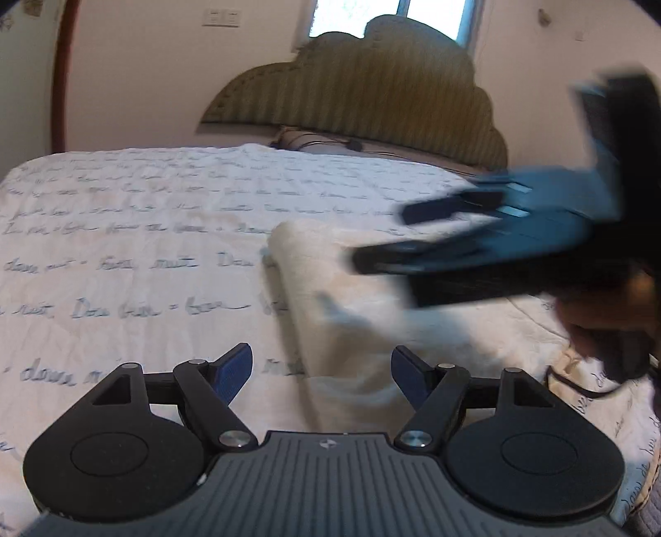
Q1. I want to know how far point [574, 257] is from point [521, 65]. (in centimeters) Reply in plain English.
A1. Between point [574, 257] and point [521, 65], the distance is 248 centimeters.

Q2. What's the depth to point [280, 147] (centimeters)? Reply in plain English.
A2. Point [280, 147] appears at a camera distance of 125 centimeters.

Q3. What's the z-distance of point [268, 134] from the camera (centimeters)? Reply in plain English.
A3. The depth of point [268, 134] is 137 centimeters.

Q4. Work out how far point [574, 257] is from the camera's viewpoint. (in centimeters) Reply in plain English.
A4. The distance between the lens and point [574, 257] is 11 centimeters.

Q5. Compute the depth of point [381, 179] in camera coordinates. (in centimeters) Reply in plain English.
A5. Point [381, 179] is at a depth of 66 centimeters.

